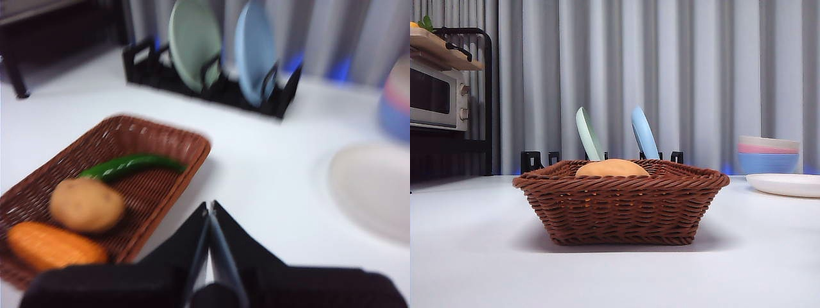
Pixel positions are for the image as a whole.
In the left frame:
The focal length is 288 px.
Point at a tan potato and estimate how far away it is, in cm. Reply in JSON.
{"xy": [87, 204], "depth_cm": 33.1}
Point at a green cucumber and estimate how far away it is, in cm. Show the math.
Position in the image: (128, 164)
Endpoints: (79, 173), (178, 161)
Size in the image = sqrt((178 - 79)^2 + (173 - 161)^2) = 100 px
Real size: about 14.4 cm
Depth = focal length * real size / size in the image = 288 * 14.4 / 100 = 41.5 cm
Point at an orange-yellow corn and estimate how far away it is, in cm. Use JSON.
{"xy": [52, 246], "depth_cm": 30.1}
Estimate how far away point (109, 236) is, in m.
0.366
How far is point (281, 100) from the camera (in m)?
0.589
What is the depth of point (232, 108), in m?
0.648
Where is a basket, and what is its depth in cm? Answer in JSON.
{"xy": [160, 137], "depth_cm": 47.4}
